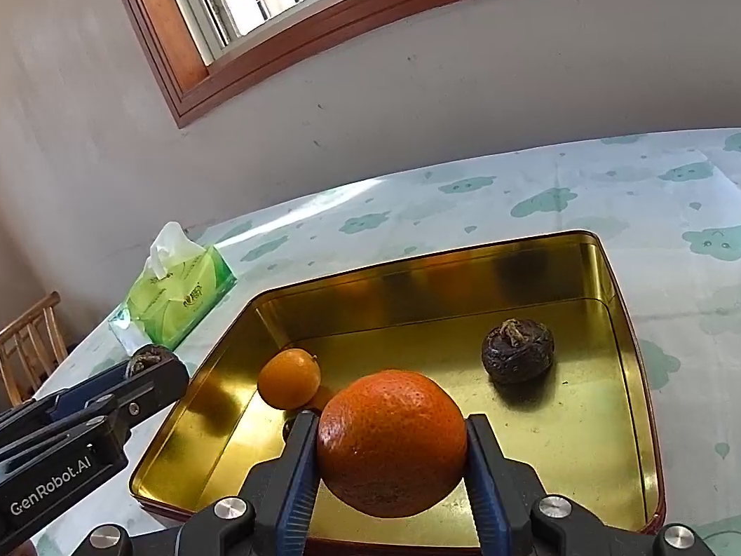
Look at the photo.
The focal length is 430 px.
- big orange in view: Yes.
